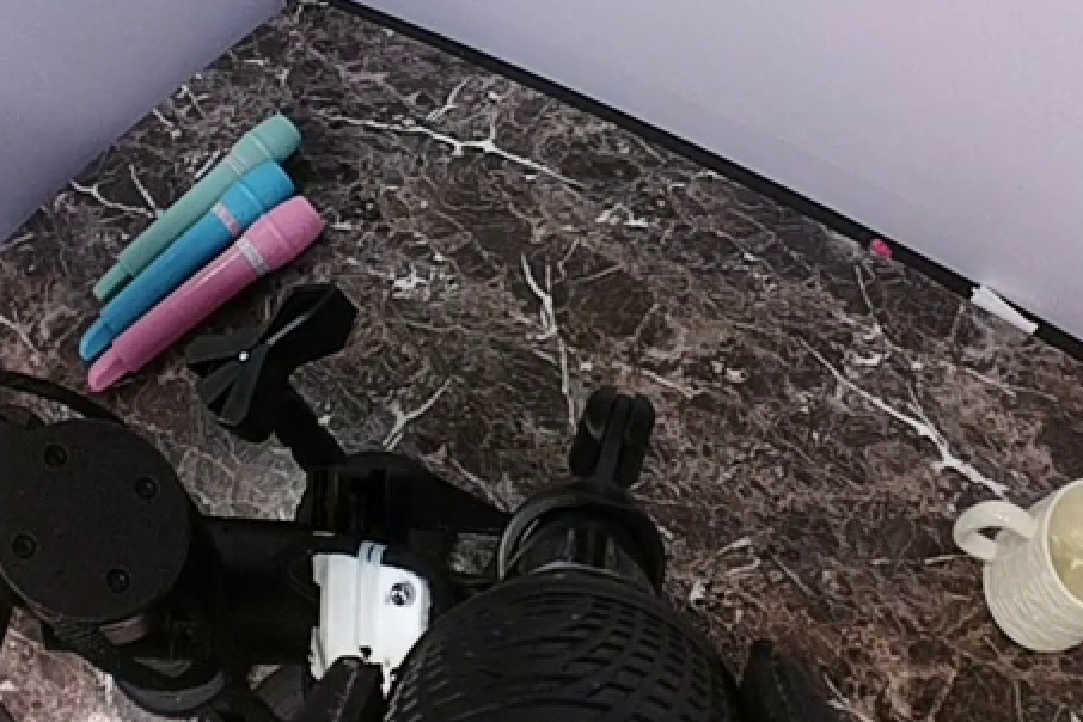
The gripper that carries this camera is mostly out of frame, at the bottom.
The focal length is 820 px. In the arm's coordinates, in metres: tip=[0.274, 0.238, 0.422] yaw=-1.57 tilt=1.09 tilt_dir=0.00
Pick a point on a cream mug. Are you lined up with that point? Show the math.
Cream mug: pixel (1045, 567)
Where the gripper would land if lowered straight down: (562, 697)
Offset right in the image ~ 0.281 m
Offset up in the image ~ 0.094 m
Image right, in the arm's axes = (cos(yaw), sin(yaw)) = (cos(-1.57), sin(-1.57)) = (0.001, -1.000)
Image up, in the arm's axes = (-sin(yaw), cos(yaw)) = (1.000, 0.001)
Move = offset right * image right + offset up * image up = 0.281 * (0.001, -1.000) + 0.094 * (1.000, 0.001) = (0.094, -0.281) m
New position = tip + move = (0.274, 0.238) + (0.094, -0.281) = (0.368, -0.043) m
Distance to move = sqrt(0.094**2 + (-0.281)**2) = 0.296 m
Lined up (within 0.02 m)? 0.296 >= 0.02, so no
